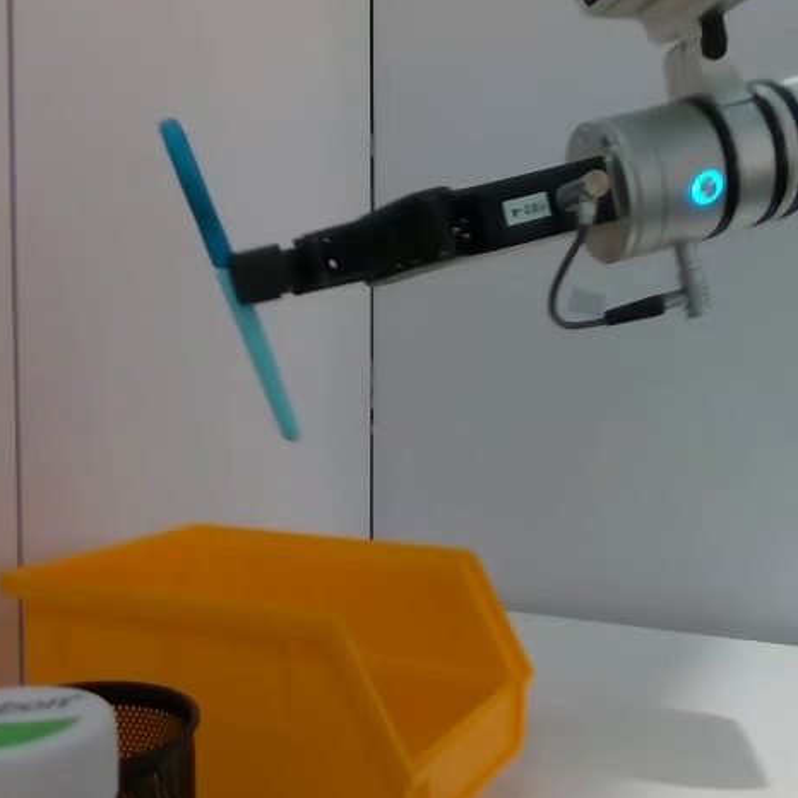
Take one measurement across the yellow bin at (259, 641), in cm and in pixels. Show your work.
Physical size ≈ 23.8 cm
Edges: (28, 665), (530, 665)
Size in the image = 530 - 28 = 502 px
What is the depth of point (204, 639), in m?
0.448
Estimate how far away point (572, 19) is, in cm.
86.0
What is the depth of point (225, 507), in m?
0.739
